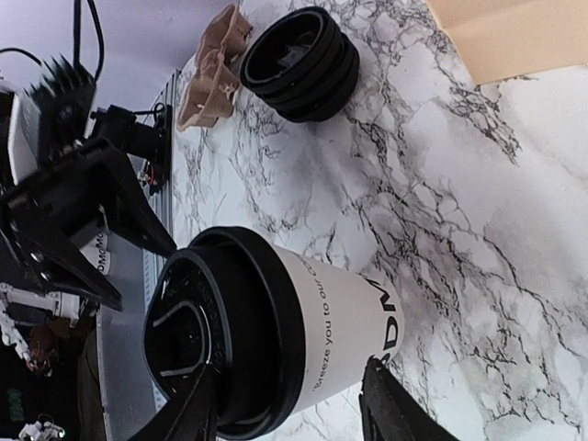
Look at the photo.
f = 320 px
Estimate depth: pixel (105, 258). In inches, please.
Roughly 28.1 inches
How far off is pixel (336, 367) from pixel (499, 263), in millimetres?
Roughly 105 millimetres
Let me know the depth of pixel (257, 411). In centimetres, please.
Roughly 9.5 centimetres
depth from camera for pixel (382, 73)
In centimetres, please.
Roughly 22.6 centimetres
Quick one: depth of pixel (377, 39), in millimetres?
Roughly 237 millimetres
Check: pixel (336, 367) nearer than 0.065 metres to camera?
No
